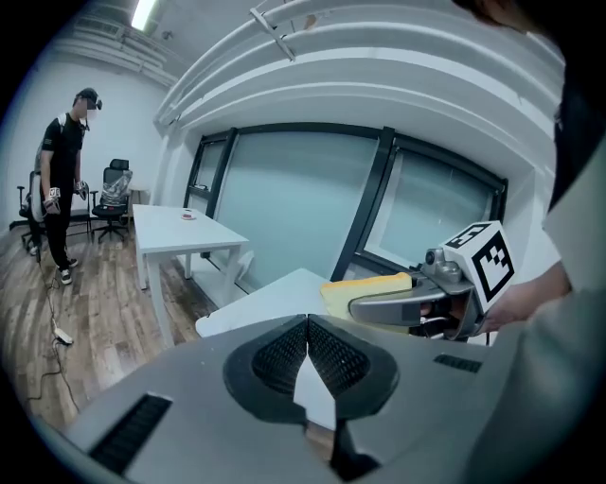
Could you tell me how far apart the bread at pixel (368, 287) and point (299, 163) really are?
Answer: About 117.0 cm
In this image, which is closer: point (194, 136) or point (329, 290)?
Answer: Point (329, 290)
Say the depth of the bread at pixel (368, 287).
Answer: About 15.4 cm
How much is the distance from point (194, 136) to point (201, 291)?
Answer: About 229.2 cm
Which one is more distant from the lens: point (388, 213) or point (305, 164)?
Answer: Point (305, 164)
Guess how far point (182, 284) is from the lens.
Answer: About 119.6 cm
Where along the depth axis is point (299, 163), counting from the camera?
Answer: About 107.7 cm
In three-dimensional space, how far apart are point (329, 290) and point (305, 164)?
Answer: About 112.3 cm
